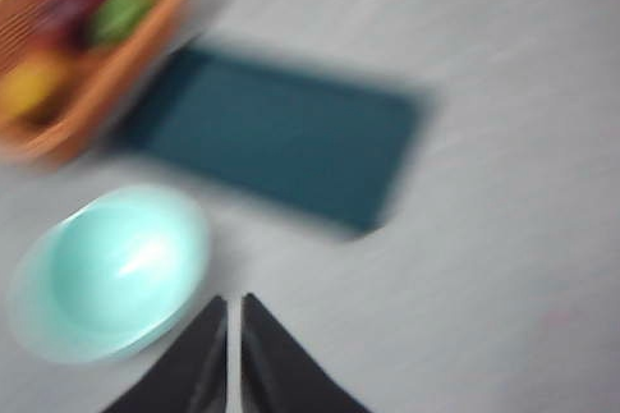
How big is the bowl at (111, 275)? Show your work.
Physical size ≈ 17.2 cm
Opposite edges: (20, 338), (205, 217)
Apparent size = √((205 − 20)² + (338 − 217)²) = 221 px
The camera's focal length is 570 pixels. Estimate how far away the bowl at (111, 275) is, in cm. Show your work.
Distance from the camera = focal length × physical size ÷ apparent size = 570 × 17.2 ÷ 221 = 44.4 cm
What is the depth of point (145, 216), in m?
0.46
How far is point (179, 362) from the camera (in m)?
0.09
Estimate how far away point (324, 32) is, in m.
0.60
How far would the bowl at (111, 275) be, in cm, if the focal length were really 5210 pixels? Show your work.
Distance from the camera = focal length × physical size ÷ apparent size = 5210 × 17.2 ÷ 221 = 405.5 cm
